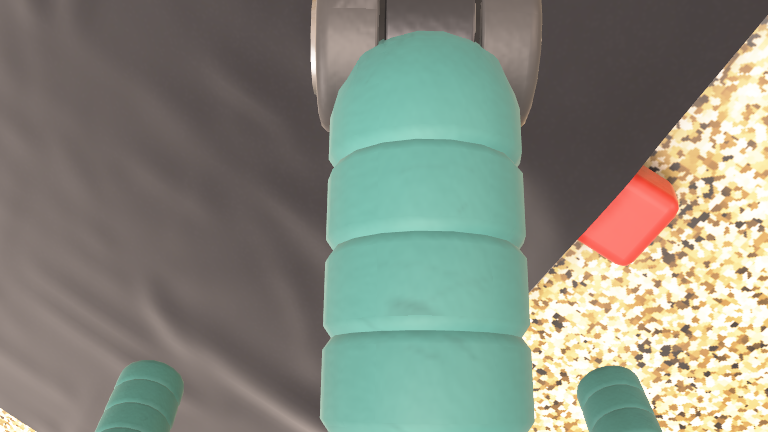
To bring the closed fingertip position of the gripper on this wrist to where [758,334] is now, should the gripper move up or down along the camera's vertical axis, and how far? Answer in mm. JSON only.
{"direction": "down", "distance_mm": 60}

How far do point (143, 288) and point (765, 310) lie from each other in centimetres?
43.6

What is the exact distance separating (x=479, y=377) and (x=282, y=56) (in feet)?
1.28

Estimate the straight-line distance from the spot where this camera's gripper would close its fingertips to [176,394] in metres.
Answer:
0.05

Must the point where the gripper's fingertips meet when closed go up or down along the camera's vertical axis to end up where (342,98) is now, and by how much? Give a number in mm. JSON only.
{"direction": "up", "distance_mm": 20}

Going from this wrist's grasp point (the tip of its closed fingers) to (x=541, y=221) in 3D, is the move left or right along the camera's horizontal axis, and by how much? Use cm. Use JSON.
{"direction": "right", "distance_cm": 9.0}

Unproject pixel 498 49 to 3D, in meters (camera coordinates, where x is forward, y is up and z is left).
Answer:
(0.046, 0.012, -0.008)

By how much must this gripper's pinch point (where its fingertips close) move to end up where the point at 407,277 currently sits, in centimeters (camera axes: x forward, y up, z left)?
(-9.2, 0.9, -0.1)

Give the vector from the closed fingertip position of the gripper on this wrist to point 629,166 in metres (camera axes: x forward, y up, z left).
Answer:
(0.214, 0.038, -0.128)

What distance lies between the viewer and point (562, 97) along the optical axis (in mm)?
364

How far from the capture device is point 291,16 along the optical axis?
39.4cm

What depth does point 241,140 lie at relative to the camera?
1.442 ft

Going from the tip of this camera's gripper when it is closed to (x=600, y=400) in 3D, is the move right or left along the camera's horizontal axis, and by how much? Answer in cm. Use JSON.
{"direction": "right", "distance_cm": 4.5}

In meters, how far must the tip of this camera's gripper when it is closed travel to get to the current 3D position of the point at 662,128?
0.26

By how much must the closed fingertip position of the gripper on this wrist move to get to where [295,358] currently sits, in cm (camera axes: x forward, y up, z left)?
(37.6, -9.8, 6.9)

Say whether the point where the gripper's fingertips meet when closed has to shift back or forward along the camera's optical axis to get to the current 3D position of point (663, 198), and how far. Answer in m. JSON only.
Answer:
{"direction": "forward", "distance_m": 0.218}

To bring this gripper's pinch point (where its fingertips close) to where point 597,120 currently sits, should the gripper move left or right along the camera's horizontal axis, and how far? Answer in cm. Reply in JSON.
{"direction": "right", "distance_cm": 11.5}

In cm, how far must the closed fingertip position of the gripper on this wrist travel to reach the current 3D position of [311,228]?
32.4

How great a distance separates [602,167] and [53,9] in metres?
0.36

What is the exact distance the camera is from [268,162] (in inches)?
17.38
